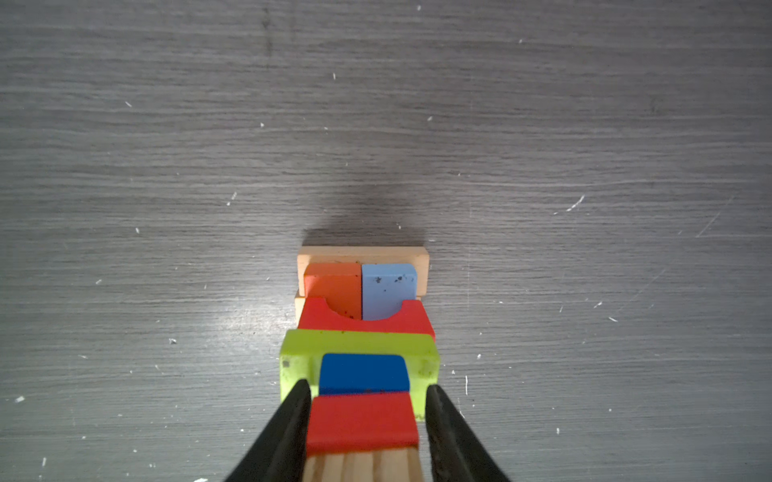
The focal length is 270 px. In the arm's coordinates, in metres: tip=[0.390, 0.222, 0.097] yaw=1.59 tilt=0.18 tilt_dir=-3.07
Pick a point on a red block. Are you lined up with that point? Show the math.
Red block: pixel (352, 422)
Going straight down, the gripper lands at: (369, 396)
Gap right in the image ≈ -0.005 m
Gap up in the image ≈ 0.007 m, after correcting for the viewing angle (in raw pixels, the point is below the landing spot)
Image right, in the arm's axes = (cos(yaw), sin(yaw)) = (cos(1.59), sin(1.59)) = (-0.019, 1.000)
Image up, in the arm's axes = (-sin(yaw), cos(yaw)) = (-1.000, -0.019)
Move = gap right × image right + gap up × image up = -0.005 × (-0.019, 1.000) + 0.007 × (-1.000, -0.019) = (-0.007, -0.005) m
Goal = tip + move = (0.390, 0.222) + (-0.007, -0.005) = (0.383, 0.217) m
Distance to move = √((-0.007)² + (-0.005)²) = 0.009 m
Lined up (within 0.02 m)? 0.009 < 0.02, so yes
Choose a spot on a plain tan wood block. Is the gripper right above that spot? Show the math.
Plain tan wood block: pixel (366, 255)
Going straight down, the gripper lands at: (369, 396)
Gap right in the image ≈ -0.003 m
Gap up in the image ≈ 0.025 m
Image right, in the arm's axes = (cos(yaw), sin(yaw)) = (cos(1.59), sin(1.59)) = (-0.019, 1.000)
Image up, in the arm's axes = (-sin(yaw), cos(yaw)) = (-1.000, -0.019)
Move = gap right × image right + gap up × image up = -0.003 × (-0.019, 1.000) + 0.025 × (-1.000, -0.019) = (-0.025, -0.003) m
Goal = tip + move = (0.390, 0.222) + (-0.025, -0.003) = (0.365, 0.219) m
Distance to move = √((-0.025)² + (-0.003)²) = 0.025 m
Lined up (within 0.02 m)? 0.025 ≥ 0.02, so no
